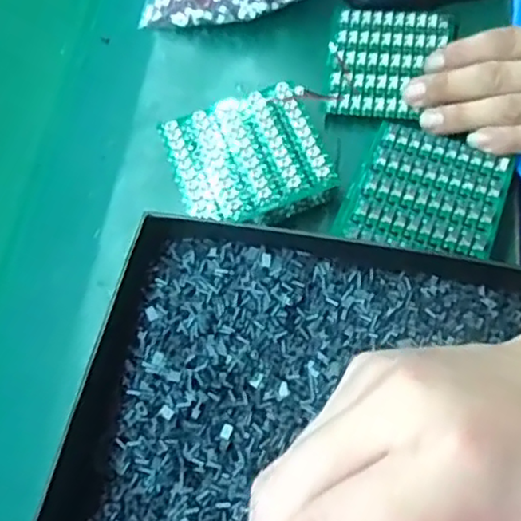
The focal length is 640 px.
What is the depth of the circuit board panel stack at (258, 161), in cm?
38.7
